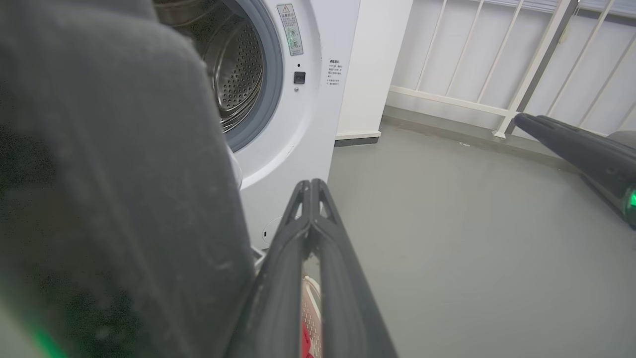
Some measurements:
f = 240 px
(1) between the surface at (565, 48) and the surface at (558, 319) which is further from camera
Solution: The surface at (565, 48)
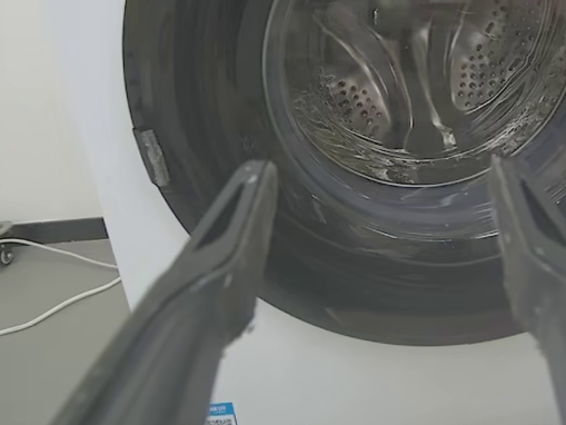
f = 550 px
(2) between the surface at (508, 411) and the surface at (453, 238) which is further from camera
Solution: The surface at (508, 411)
